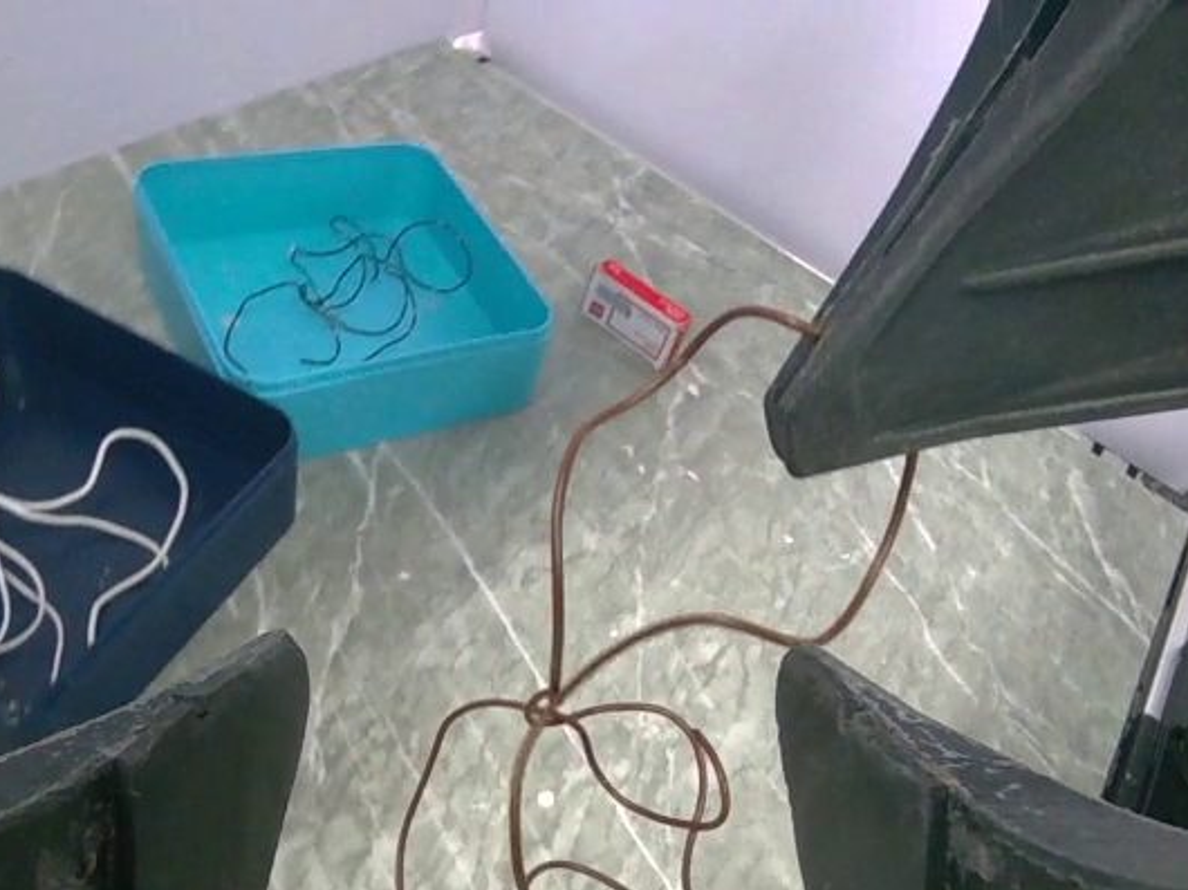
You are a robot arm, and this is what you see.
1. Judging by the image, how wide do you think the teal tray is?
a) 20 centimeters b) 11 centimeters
a) 20 centimeters
